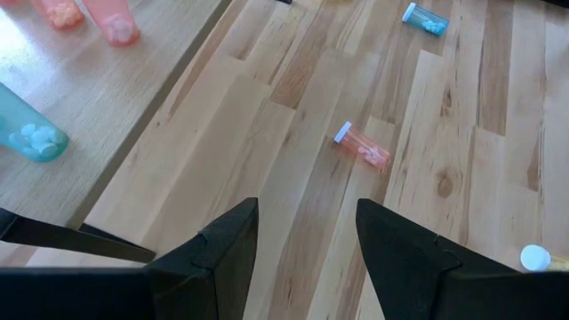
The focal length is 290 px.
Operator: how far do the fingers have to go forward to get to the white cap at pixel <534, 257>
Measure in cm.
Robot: 14.6cm
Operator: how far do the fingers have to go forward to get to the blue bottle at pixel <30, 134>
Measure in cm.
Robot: 5.2cm
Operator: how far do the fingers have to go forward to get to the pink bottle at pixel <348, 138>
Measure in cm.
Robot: 23.0cm
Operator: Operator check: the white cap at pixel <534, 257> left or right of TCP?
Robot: Right
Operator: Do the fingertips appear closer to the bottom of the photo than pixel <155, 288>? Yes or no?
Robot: No
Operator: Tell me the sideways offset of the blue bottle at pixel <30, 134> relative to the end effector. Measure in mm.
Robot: Left 148mm
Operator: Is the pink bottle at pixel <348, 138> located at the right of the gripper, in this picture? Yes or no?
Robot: Yes
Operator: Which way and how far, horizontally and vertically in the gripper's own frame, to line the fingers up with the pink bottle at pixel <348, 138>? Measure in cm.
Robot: Right 6.2cm, down 3.3cm
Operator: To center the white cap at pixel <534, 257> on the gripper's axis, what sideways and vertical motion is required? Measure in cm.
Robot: Right 24.4cm, down 13.6cm
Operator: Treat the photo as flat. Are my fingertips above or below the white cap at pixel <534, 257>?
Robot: Above
